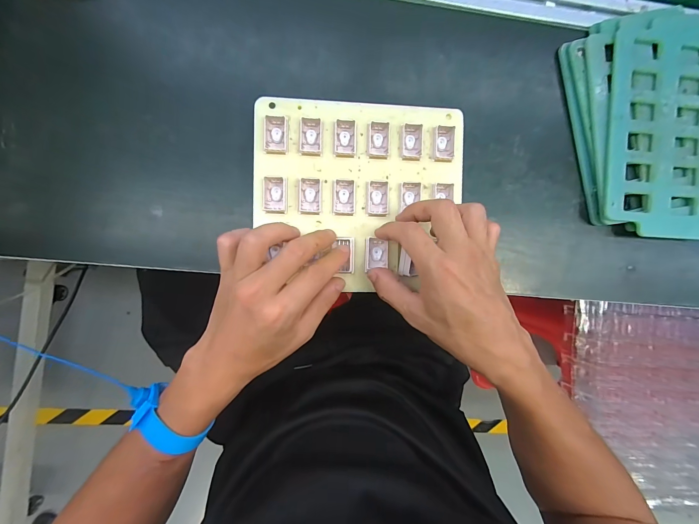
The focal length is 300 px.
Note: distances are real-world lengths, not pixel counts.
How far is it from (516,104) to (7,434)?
4.474ft

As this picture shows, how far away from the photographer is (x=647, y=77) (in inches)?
12.54

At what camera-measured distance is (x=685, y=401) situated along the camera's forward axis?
60.0 centimetres

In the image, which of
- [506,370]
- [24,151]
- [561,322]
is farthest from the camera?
[561,322]

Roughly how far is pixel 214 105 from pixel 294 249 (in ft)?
0.61

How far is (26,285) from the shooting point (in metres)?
0.82

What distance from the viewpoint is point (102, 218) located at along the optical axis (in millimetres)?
300

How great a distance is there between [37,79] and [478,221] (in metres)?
0.42

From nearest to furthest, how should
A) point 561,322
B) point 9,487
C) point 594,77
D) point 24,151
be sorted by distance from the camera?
point 24,151 → point 594,77 → point 561,322 → point 9,487

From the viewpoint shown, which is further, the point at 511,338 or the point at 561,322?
the point at 561,322

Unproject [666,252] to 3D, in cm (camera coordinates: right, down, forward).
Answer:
(35.8, -1.1, 33.9)

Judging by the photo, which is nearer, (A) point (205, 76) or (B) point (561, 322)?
(A) point (205, 76)

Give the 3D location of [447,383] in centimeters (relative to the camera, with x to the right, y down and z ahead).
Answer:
(12.9, 16.0, 39.8)

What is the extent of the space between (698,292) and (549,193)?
0.21 meters

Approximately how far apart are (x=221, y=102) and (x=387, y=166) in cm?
17.5

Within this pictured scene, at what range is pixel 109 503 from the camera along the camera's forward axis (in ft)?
0.78

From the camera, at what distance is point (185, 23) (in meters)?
0.29

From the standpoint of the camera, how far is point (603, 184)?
12.53 inches

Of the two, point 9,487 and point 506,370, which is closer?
point 506,370

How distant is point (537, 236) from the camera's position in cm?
33.2

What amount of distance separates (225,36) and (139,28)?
0.269 feet

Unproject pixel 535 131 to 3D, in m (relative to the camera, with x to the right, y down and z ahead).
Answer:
(0.201, -0.142, 0.325)

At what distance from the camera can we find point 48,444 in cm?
90.4
